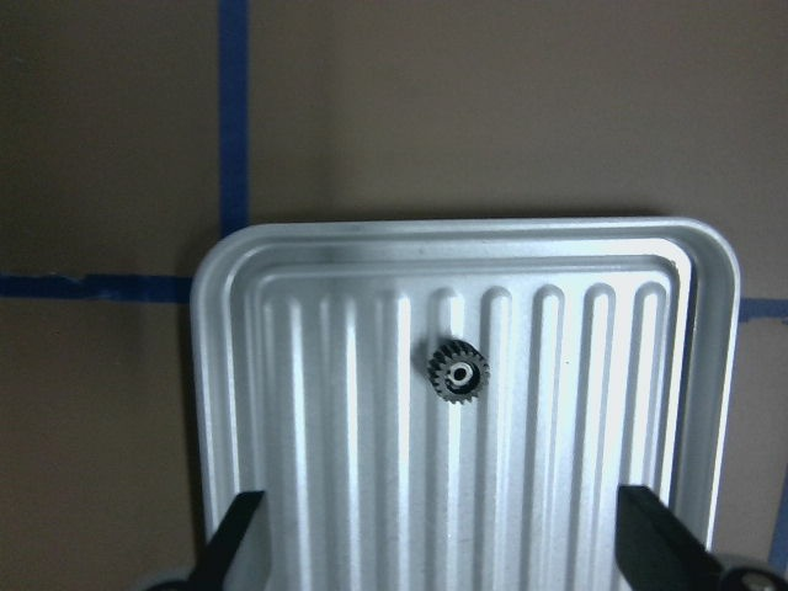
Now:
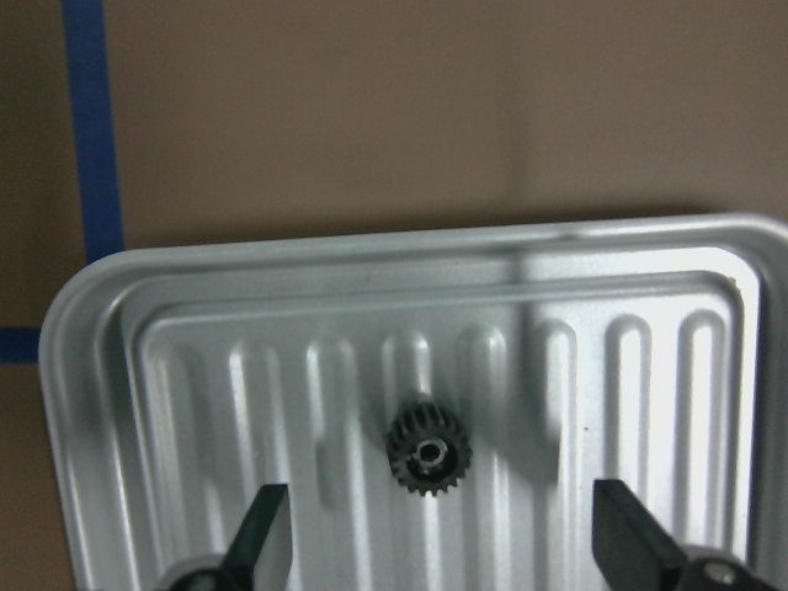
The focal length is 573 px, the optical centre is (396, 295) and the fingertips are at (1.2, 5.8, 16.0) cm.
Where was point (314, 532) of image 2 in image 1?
[370, 432]
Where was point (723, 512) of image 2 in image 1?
[659, 425]
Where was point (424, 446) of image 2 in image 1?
[457, 369]
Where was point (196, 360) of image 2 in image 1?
[295, 304]
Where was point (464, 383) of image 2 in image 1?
[485, 327]
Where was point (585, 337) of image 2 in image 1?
[570, 298]
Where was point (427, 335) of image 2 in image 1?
[461, 292]
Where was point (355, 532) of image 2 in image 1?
[399, 432]
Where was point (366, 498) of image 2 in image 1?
[409, 407]
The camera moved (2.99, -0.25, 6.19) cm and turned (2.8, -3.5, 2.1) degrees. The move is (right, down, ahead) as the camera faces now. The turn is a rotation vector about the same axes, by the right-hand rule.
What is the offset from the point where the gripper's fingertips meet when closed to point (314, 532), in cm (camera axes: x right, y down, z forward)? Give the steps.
Match in image 1: (370, 432)
Lens distortion: small
Corrected for the turn = (370, 432) rotated by (-2.8, 3.5, -2.1) degrees = (411, 462)
Shift in x = 411 - 314 = 97 px
Pixels from centre = 411 - 396 = 15 px
Depth = (focal length · move right - pixels from centre · move ahead) / shift = (573 · 2.99 - 15 · 6.19) / 97 = (1713.27 - 92.85) / 97 = 1620.42 / 97 = 16.7 cm
Right of the camera = (x - centre x) · depth / focal length = (314 - 396) · 16.7 / 573 = -2.4 cm
Down from the camera = (y - centre y) · depth / focal length = (532 - 295) · 16.7 / 573 = 6.9 cm
Offset = (right, down, depth) - fingertips = (-2.4, 6.9, 16.7) - (1.2, 5.8, 16.0) = (-3.6, 1.1, 0.7) cm
Between the fingers? maybe
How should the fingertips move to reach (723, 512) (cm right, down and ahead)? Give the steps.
Match in image 1: (659, 425)
Lens distortion: small
Corrected for the turn = (659, 425) rotated by (-2.8, 3.5, -2.1) degrees = (712, 449)
Shift in y = 449 - 512 = -63 px
Pixels from centre = 449 - 295 = 154 px
Depth = (focal length · move down - pixels from centre · move ahead) / shift = (573 · (-0.25) - 154 · 6.19) / (-63) = (-143.25 - 953.26) / (-63) = -1096.51 / (-63) = 17.4 cm
Right of the camera = (x - centre x) · depth / focal length = (723 - 396) · 17.4 / 573 = 9.9 cm
Down from the camera = (y - centre y) · depth / focal length = (512 - 295) · 17.4 / 573 = 6.6 cm
Offset = (right, down, depth) - fingertips = (9.9, 6.6, 17.4) - (1.2, 5.8, 16.0) = (8.7, 0.8, 1.4) cm
Between the fingers? no
